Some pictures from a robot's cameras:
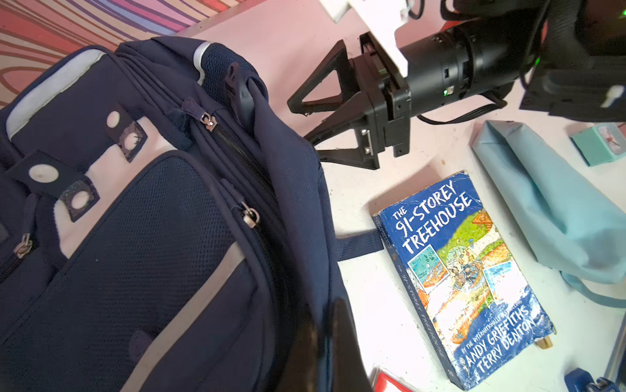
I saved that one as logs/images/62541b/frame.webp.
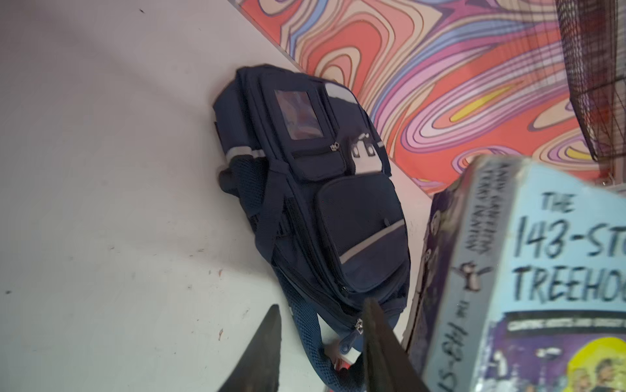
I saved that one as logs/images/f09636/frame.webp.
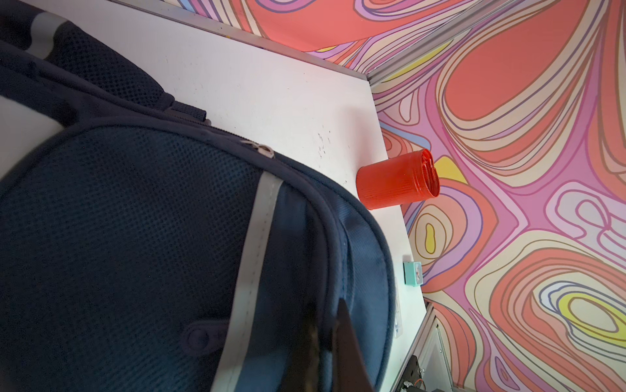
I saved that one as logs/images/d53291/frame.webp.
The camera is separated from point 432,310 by 72.9 centimetres.
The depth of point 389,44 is 58.6 centimetres.
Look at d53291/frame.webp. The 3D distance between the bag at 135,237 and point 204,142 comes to 4.7 centimetres.
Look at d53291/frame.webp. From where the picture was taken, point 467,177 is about 61.1 centimetres away.
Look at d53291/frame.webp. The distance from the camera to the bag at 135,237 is 9.2 centimetres.
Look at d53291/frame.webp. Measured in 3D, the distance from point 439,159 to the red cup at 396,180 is 28.1 centimetres.
